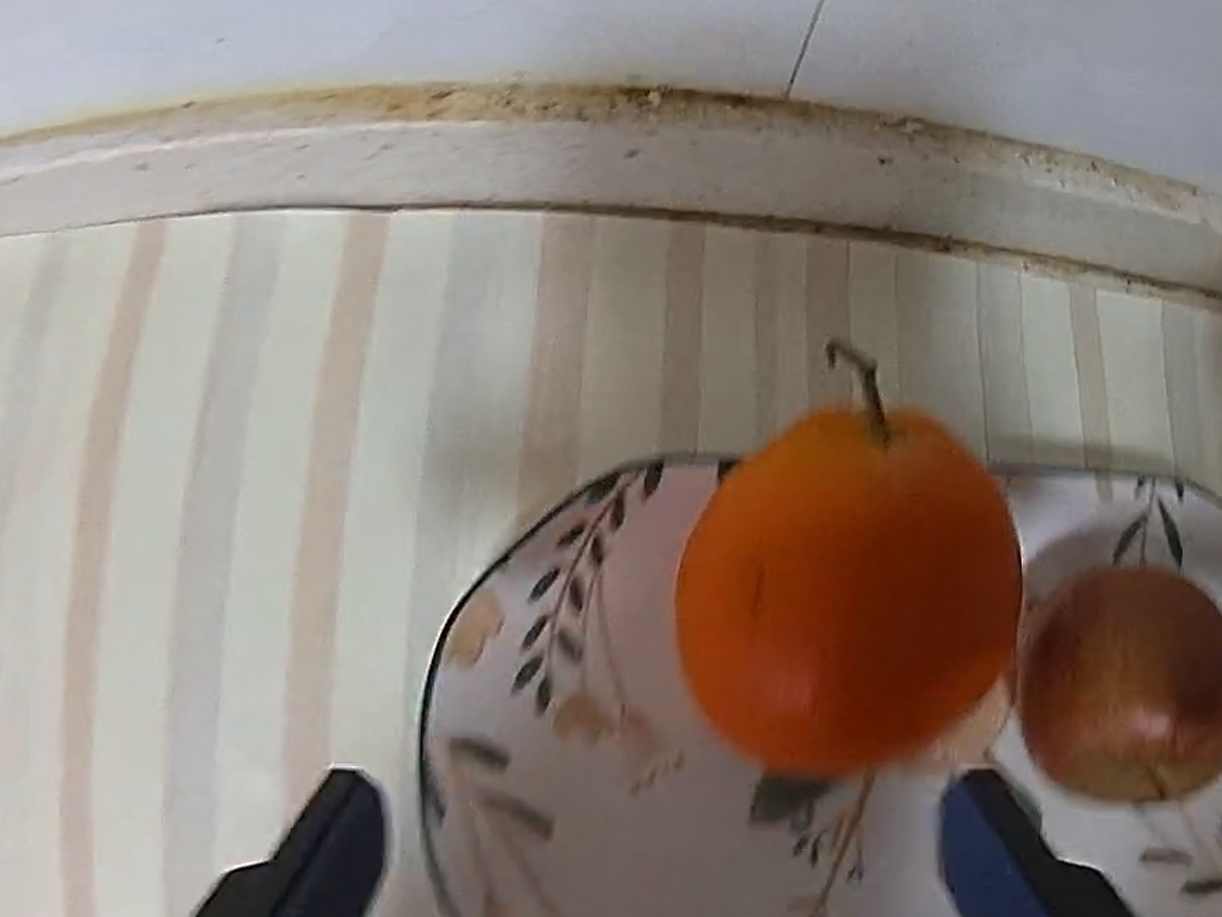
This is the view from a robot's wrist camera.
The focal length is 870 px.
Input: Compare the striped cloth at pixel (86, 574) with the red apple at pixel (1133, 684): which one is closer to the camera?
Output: red apple
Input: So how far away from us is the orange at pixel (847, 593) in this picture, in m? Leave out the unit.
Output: 0.160
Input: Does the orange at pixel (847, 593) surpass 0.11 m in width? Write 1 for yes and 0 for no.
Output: 0
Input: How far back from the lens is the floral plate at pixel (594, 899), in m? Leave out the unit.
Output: 0.215
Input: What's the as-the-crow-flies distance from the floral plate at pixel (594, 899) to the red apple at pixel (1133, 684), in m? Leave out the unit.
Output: 0.146
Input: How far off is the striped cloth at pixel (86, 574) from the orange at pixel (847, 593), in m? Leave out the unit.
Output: 0.221
